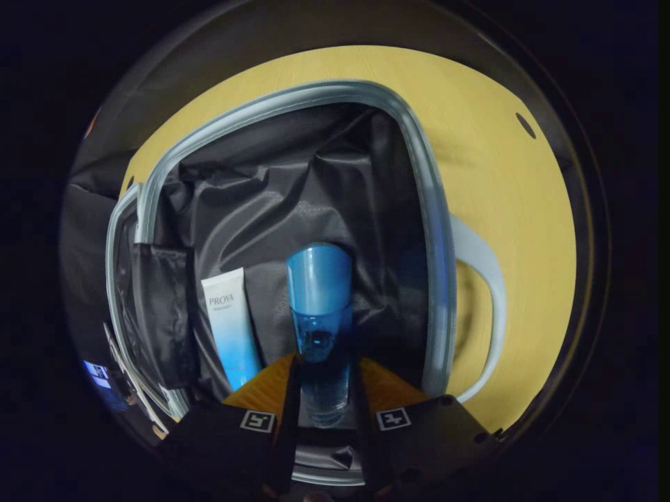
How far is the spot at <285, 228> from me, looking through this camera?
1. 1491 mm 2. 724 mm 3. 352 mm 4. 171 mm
4. 171 mm
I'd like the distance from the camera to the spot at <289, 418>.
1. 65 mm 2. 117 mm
1. 65 mm
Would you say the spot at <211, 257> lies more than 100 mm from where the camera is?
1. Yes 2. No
1. Yes
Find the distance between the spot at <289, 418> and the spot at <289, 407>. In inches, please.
0.3 in
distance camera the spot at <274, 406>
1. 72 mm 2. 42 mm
1. 72 mm
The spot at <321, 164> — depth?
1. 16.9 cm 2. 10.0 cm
1. 16.9 cm
